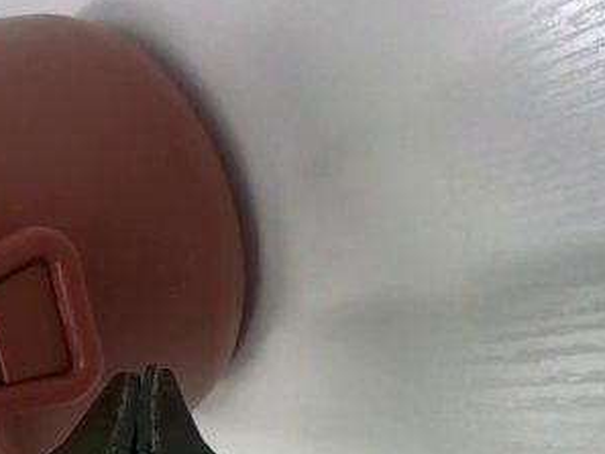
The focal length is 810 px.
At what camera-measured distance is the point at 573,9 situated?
0.161m

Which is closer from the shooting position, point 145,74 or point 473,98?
point 473,98

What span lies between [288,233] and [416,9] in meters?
0.071

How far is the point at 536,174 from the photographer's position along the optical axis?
0.571 feet

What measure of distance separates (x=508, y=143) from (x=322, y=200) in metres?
0.054

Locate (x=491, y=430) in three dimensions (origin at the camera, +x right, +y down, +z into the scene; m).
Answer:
(0.044, 0.049, 0.197)

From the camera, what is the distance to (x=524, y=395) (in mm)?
189

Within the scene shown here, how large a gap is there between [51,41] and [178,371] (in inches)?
3.65

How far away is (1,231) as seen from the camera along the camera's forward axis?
0.165 metres

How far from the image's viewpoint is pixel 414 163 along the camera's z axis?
0.193 meters

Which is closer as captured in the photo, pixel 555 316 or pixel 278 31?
pixel 555 316

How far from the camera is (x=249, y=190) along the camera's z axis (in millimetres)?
233

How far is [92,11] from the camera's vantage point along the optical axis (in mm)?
262

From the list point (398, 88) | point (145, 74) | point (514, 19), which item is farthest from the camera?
point (145, 74)

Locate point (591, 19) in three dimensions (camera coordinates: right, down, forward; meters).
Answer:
(0.052, -0.038, 0.160)

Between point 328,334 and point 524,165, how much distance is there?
0.076 meters

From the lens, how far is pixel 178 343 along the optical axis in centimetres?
20.9
